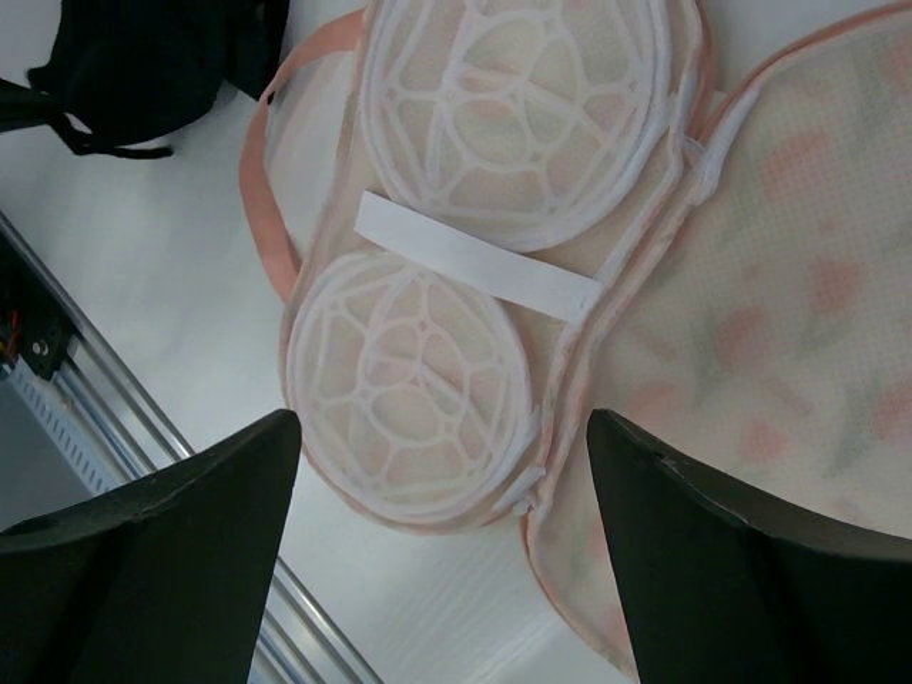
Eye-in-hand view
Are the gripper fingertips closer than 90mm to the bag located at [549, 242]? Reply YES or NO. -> NO
